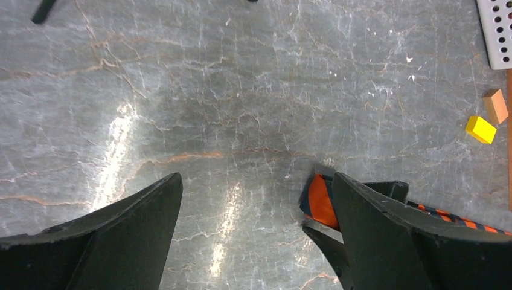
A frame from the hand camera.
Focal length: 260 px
**In this image, how far are the gripper's fingertips from the wooden block at [495, 104]? Write numbers in words.**
forty-four centimetres

**How far do I need to slide sideways to line up with the yellow block at [480, 129]? Write numbers in words.**
thirty-three centimetres to the right

**How far does the hand need to go straight ahead to be even with the yellow block at [480, 129]? Write numbers in words.**
eighteen centimetres

